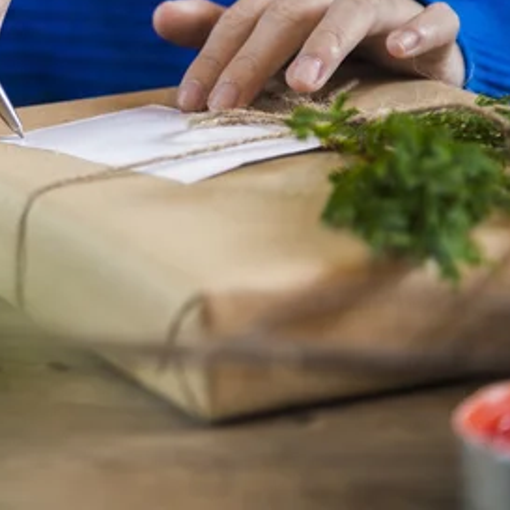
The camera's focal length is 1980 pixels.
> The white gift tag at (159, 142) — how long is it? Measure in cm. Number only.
10.5
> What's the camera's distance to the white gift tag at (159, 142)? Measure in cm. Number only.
65.6
